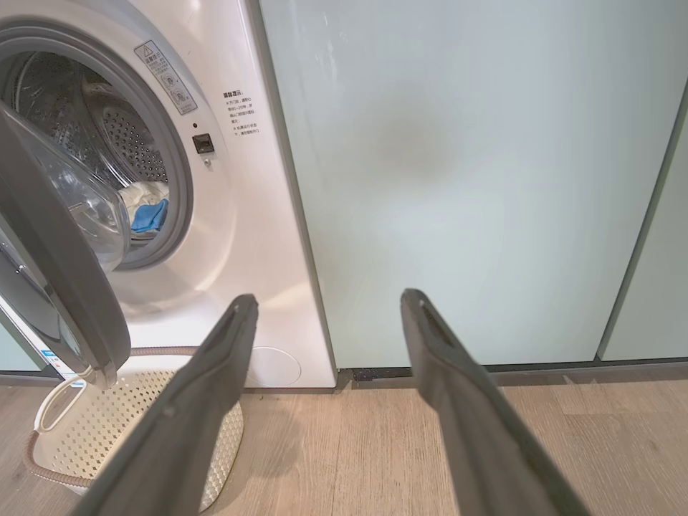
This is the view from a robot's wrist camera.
Locate the drum and estimate the distance from the camera (cm).
=> column 117, row 135, 74 cm
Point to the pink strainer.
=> Pink strainer not found.
